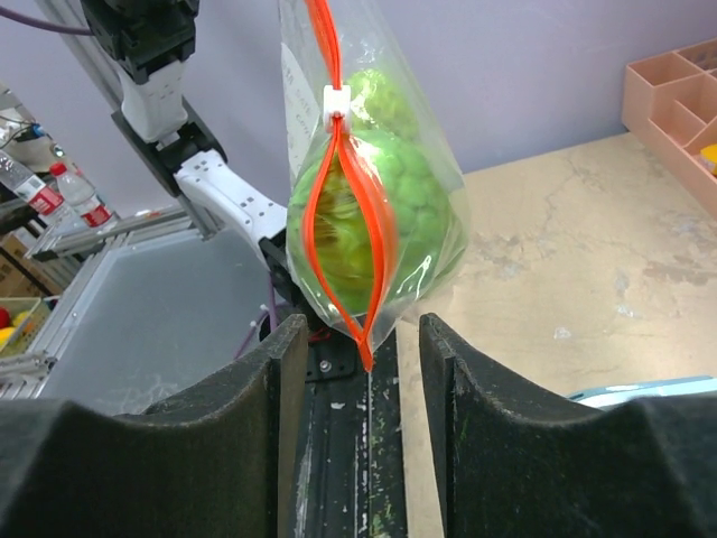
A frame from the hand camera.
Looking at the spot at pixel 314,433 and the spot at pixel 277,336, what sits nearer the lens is the spot at pixel 277,336.
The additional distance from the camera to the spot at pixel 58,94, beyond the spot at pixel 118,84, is 0.187 meters.
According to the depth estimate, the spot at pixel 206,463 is 0.057 meters from the camera.
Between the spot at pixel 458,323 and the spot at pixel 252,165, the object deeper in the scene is the spot at pixel 252,165.
